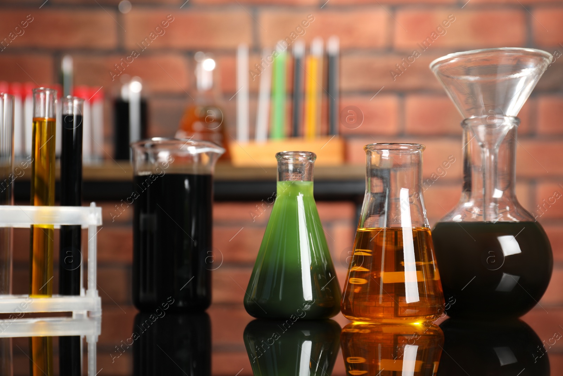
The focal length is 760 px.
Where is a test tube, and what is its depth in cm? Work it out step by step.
Location: (43, 190)
Edge pixels: (41, 297), (44, 87)
Apparent size = √((44 - 41)² + (297 - 87)²) = 210 px
Physical size ≈ 16.6 cm
Depth = focal length × physical size / apparent size = 760 × 16.6 / 210 = 60.1 cm
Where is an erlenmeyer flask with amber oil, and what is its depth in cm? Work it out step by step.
Location: (393, 243)
Edge pixels: (392, 321), (395, 143)
Apparent size = √((395 - 392)² + (321 - 143)²) = 178 px
Physical size ≈ 13.5 cm
Depth = focal length × physical size / apparent size = 760 × 13.5 / 178 = 57.6 cm
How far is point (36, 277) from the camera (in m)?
0.591
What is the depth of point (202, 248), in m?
0.644
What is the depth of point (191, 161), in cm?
65.1
